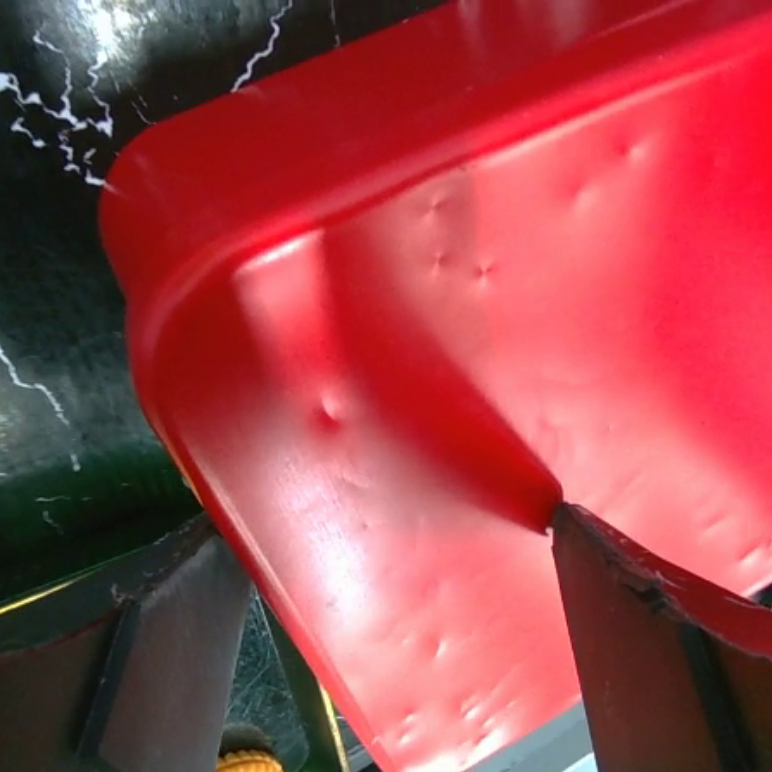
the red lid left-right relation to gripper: Right
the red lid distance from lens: 11 cm
